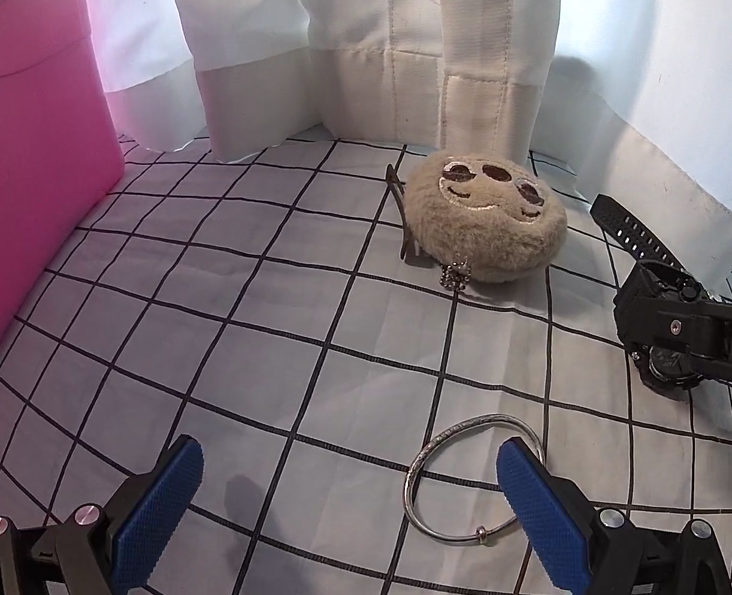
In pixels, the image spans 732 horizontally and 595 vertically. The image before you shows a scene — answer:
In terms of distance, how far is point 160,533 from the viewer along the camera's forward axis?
67mm

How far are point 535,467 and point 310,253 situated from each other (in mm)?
136

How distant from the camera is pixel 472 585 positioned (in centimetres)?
9.1

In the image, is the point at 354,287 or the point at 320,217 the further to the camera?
the point at 320,217

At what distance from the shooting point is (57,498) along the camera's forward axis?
9.8 centimetres

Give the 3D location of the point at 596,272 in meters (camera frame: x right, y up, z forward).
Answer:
(0.127, 0.017, 0.176)

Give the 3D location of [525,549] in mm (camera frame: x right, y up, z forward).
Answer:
(56, -85, 97)

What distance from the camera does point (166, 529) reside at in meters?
0.070

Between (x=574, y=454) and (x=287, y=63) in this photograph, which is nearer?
(x=574, y=454)

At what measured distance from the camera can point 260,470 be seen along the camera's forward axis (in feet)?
0.379

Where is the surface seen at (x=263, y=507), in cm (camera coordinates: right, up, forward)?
(-3.5, -7.1, 10.7)

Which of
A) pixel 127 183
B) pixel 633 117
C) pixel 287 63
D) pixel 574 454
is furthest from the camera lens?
pixel 127 183

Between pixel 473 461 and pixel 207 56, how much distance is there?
257 mm

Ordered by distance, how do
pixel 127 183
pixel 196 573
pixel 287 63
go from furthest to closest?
1. pixel 127 183
2. pixel 287 63
3. pixel 196 573

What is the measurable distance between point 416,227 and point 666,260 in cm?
15.2

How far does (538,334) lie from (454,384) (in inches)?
1.90

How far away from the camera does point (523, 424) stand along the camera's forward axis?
12.5cm

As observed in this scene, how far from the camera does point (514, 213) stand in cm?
14.1

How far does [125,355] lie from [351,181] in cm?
15.6

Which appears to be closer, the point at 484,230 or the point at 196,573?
the point at 196,573

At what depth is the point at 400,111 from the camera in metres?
0.214

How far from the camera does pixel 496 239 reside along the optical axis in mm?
139

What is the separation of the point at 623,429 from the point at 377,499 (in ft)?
0.356
